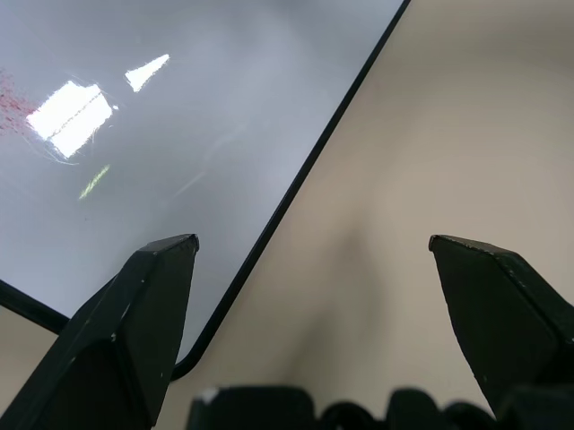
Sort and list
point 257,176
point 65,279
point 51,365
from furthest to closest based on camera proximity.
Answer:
point 257,176
point 65,279
point 51,365

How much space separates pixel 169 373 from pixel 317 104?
140 millimetres

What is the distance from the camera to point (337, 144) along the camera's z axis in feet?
0.58

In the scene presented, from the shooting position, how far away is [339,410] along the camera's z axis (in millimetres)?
58

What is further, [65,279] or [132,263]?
[65,279]

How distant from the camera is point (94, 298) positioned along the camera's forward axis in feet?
0.21

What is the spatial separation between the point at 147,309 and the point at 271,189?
0.09 meters

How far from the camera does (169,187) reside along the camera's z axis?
5.10 inches

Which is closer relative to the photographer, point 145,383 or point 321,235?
point 145,383

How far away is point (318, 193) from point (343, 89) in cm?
6.5

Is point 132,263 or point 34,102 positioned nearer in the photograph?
point 132,263

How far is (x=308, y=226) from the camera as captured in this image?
0.15 meters

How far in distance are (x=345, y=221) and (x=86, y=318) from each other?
0.386 ft

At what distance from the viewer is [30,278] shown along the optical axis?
10.1 cm

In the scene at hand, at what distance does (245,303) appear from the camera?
128mm

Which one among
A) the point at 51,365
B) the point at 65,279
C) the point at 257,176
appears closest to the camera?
the point at 51,365

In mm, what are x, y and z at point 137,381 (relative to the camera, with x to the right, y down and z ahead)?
(-27, 30, 63)

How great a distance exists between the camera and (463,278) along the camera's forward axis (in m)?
0.09

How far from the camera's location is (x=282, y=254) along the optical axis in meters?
0.14

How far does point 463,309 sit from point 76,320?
83 mm

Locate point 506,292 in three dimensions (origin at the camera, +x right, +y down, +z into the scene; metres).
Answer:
(0.044, 0.015, 0.070)

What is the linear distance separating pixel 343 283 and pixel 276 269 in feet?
0.10

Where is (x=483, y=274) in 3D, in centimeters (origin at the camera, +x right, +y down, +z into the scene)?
(4.3, 1.3, 7.7)
